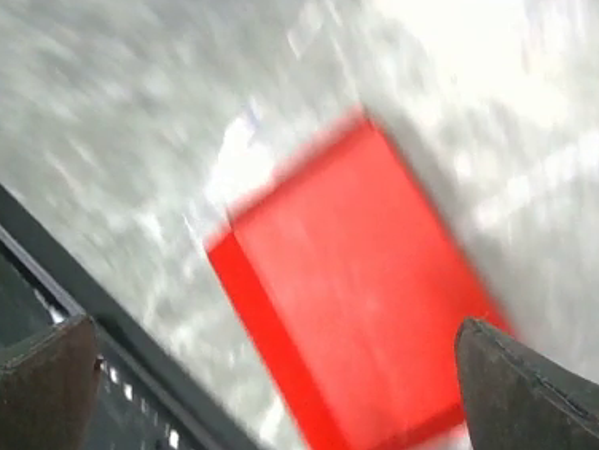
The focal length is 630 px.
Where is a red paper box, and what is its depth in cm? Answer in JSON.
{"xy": [351, 286], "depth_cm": 26.7}
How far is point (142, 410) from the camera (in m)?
0.349
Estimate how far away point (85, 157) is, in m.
0.361
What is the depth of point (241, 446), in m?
0.327
